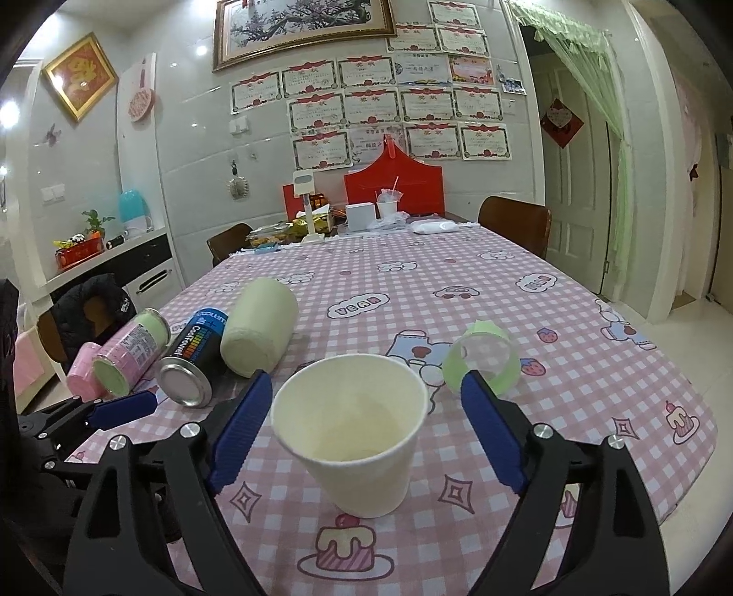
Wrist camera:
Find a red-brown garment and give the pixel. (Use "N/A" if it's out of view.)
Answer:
N/A
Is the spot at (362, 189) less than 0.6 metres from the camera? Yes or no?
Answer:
no
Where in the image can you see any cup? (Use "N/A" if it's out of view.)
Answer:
(355, 436)
